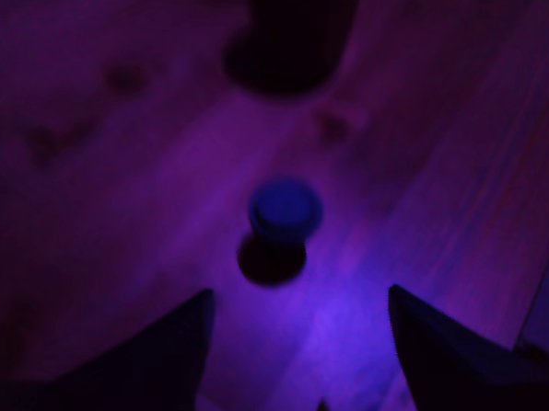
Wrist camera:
Q: depth from camera for the capsule at <284, 210>
[metres] Answer in a sentence.
A: From where the picture was taken, the capsule at <284, 210> is about 0.199 m away.
Q: Does pixel <354, 3> lie beyond 0.2 m of the camera? (Y/N)
A: Y
Q: Please tell me whether pixel <530, 289> or the mug at <293, 30> is farther from the camera. Answer in a sentence.
A: Of pixel <530, 289> and the mug at <293, 30>, the one with the larger depth is the mug at <293, 30>.
Q: Report the depth value at pixel <191, 320>. [metres] Answer in a sentence.
A: Pixel <191, 320> sits 0.106 m from the camera.
Q: Order pixel <205, 260> and pixel <234, 83> by distance to the camera: which is closest? Answer in a sentence.
A: Of pixel <205, 260> and pixel <234, 83>, the shallower in depth is pixel <205, 260>.
Q: I want to know how far pixel <261, 97> is from the capsule at <284, 210>. [metres] Answer in a sentence.
A: Pixel <261, 97> and the capsule at <284, 210> sit about 0.129 m from each other.
